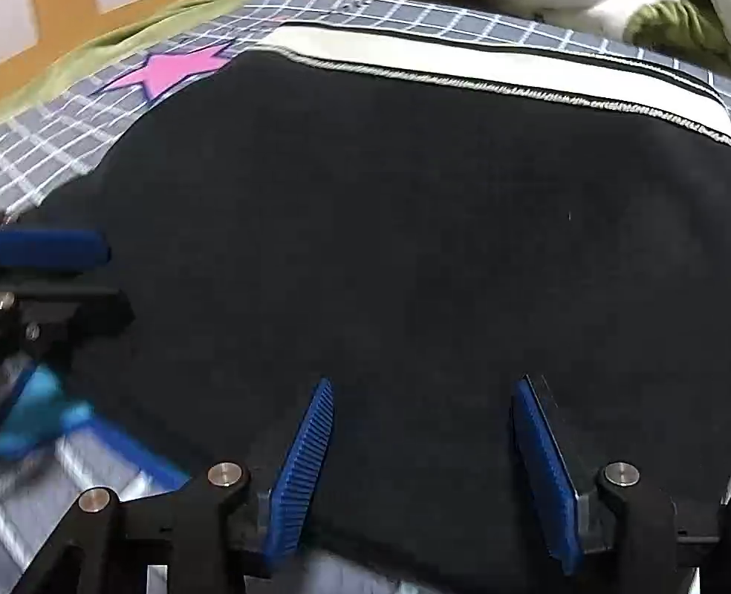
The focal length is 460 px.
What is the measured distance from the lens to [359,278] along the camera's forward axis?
162mm

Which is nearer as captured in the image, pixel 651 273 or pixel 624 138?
pixel 651 273

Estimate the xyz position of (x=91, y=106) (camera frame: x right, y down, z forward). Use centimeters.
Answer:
(-28.2, -18.3, 37.2)

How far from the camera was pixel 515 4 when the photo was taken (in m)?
0.486

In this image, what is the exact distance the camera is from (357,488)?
0.119 m

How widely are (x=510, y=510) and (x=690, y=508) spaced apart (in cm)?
5.4

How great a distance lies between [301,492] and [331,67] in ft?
0.781

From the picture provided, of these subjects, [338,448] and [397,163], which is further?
[397,163]

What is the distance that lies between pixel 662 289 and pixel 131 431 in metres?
0.185

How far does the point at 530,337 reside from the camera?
5.33 inches

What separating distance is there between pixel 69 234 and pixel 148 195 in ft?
0.164

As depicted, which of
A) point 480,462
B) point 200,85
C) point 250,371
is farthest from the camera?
point 200,85

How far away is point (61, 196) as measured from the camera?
211mm

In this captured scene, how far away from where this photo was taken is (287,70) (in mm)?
256

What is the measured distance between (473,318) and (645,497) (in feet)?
0.291

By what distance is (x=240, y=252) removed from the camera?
0.580 feet

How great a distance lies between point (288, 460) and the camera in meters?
0.091

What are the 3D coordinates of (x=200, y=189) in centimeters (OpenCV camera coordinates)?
(-7.9, -4.9, 20.1)

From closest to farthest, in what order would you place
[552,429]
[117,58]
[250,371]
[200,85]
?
[552,429] → [250,371] → [200,85] → [117,58]

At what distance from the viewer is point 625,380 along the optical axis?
0.389ft

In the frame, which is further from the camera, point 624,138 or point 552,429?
point 624,138

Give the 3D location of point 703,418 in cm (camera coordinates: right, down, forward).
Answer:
(9.7, 3.8, 10.4)

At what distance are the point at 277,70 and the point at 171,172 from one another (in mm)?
102
